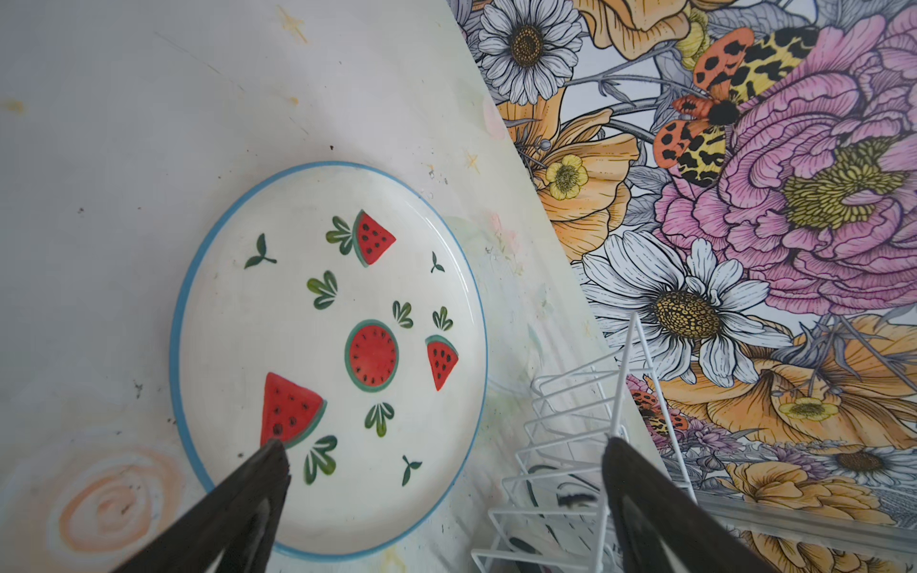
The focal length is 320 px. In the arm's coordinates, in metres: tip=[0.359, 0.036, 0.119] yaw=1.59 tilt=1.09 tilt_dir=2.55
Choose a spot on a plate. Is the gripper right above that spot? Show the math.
Plate: at (328, 356)
Going straight down, the gripper lands at: (282, 438)
Error right in the picture ≈ 0.016 m
Error up in the picture ≈ 0.038 m
Picture right, in the arm's axes = (cos(yaw), sin(yaw)) = (cos(1.59), sin(1.59)) = (-0.019, 1.000)
Picture up, in the arm's axes = (-sin(yaw), cos(yaw)) = (-1.000, -0.019)
Move = error right × picture right + error up × picture up = 0.016 × (-0.019, 1.000) + 0.038 × (-1.000, -0.019) = (-0.038, 0.015) m
New position = tip + move = (0.359, 0.036) + (-0.038, 0.015) = (0.321, 0.051) m
Length of the move = √((-0.038)² + 0.015²) = 0.041 m
Lined up (within 0.02 m)? 0.041 ≥ 0.02, so no
